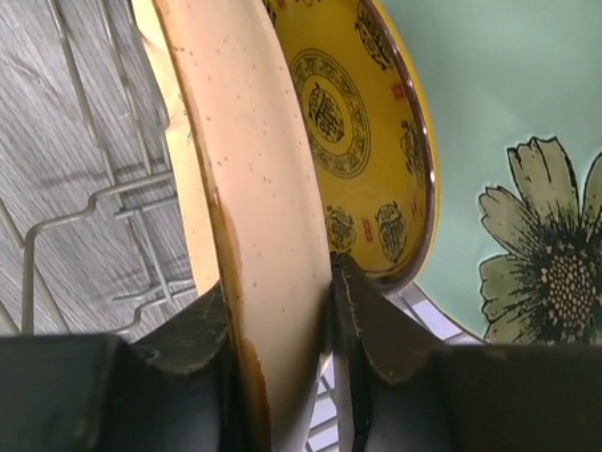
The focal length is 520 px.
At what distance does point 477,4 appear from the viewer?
0.17 metres

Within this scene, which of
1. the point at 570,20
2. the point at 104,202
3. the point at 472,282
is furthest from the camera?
the point at 104,202

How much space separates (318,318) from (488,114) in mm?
113

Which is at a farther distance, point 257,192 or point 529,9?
point 529,9

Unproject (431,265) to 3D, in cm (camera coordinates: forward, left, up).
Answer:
(24.6, -6.2, -1.8)

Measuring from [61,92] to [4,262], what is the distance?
10.2 centimetres

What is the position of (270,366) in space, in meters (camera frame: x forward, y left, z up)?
(0.099, 0.006, -0.026)

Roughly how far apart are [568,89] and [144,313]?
272 millimetres

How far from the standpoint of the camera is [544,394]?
32 mm

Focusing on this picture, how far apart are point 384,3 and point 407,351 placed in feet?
0.55

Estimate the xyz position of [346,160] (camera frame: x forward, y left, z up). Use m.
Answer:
(0.207, -0.018, 0.026)

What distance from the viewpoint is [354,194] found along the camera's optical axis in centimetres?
21.5

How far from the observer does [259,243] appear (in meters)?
0.10

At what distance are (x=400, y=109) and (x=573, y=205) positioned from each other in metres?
0.06

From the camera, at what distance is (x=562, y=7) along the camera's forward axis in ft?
0.44

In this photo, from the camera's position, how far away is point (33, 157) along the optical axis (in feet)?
0.82

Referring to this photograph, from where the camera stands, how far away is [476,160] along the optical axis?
20.2 centimetres

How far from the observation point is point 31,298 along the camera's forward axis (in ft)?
0.97

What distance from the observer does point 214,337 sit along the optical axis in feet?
0.28

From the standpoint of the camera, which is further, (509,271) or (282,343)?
(509,271)

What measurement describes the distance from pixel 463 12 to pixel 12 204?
22.6cm

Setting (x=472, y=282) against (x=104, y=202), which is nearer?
(x=472, y=282)

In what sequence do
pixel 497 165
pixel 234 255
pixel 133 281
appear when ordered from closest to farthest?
pixel 234 255, pixel 497 165, pixel 133 281
